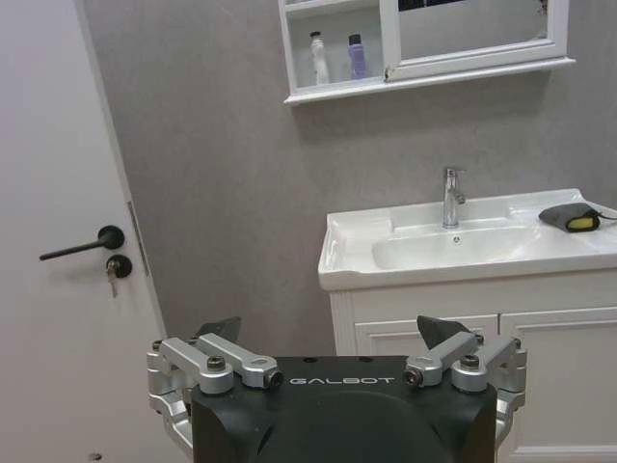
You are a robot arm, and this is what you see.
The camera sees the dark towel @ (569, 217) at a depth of 40 inches.
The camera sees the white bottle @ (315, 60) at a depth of 43 inches.
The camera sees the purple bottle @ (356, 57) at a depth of 42 inches.
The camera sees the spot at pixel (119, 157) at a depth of 30 inches.
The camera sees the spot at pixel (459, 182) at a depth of 48 inches.
